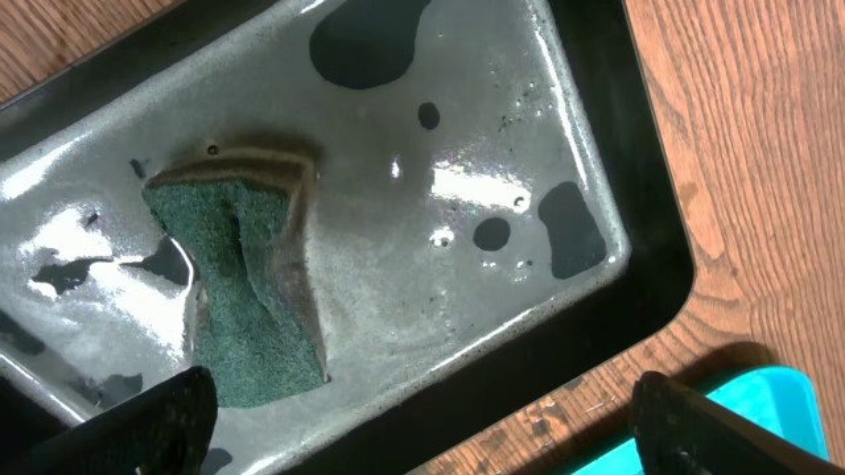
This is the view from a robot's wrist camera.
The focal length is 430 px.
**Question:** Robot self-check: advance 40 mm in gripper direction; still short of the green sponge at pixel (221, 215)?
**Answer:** Yes.

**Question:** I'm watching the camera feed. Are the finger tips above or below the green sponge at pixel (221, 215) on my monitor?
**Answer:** Below.

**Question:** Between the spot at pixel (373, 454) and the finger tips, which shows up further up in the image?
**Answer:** The finger tips.

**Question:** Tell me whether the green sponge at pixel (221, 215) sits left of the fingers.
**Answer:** Yes.

